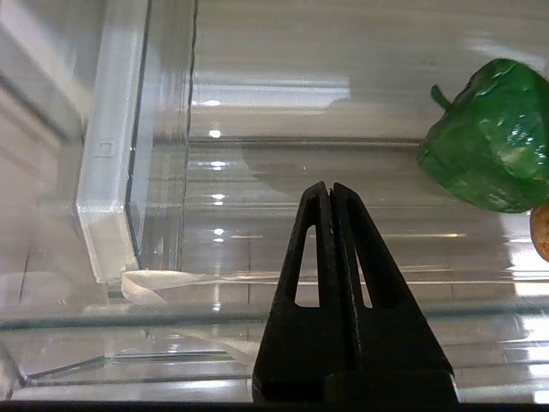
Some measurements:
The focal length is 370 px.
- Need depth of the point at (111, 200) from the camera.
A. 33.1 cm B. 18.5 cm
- B. 18.5 cm
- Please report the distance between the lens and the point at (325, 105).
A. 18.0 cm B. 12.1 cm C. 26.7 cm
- C. 26.7 cm
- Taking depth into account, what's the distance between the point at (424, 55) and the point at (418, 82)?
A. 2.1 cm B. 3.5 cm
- A. 2.1 cm
